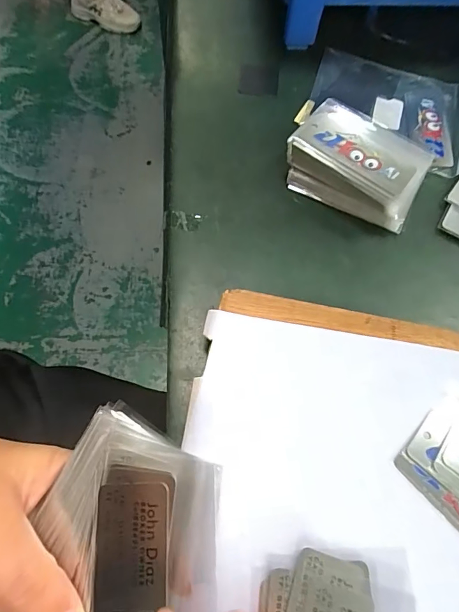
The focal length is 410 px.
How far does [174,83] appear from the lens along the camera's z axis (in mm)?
292

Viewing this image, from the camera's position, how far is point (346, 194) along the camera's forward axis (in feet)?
0.82

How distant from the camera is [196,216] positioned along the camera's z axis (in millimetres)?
254

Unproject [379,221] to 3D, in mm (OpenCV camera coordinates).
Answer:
(92, -52, 253)

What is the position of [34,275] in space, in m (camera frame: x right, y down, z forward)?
(-0.492, -0.076, 1.037)

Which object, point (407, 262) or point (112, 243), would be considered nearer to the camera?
point (407, 262)

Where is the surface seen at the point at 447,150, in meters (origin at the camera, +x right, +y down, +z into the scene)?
(0.150, -0.107, 0.282)

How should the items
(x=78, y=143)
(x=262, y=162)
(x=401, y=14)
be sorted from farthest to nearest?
(x=78, y=143), (x=401, y=14), (x=262, y=162)

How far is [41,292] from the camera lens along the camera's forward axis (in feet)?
3.35

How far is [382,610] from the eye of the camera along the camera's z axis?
16.6cm

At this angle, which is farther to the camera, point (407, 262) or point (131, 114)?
point (131, 114)

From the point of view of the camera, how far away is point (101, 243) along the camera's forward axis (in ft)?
3.53

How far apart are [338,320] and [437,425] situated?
2.67 inches

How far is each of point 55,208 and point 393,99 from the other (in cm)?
103.2

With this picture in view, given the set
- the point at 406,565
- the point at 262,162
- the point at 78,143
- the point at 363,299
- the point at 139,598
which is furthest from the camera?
the point at 78,143

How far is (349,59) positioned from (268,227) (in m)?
0.16

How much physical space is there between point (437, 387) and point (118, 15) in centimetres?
163.2

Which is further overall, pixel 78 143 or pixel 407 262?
pixel 78 143

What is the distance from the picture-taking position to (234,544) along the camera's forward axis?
6.78 inches

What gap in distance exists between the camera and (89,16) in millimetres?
1409

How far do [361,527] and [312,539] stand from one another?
0.075 ft

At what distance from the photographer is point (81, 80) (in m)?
1.33

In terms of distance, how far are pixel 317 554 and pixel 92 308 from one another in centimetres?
91.9
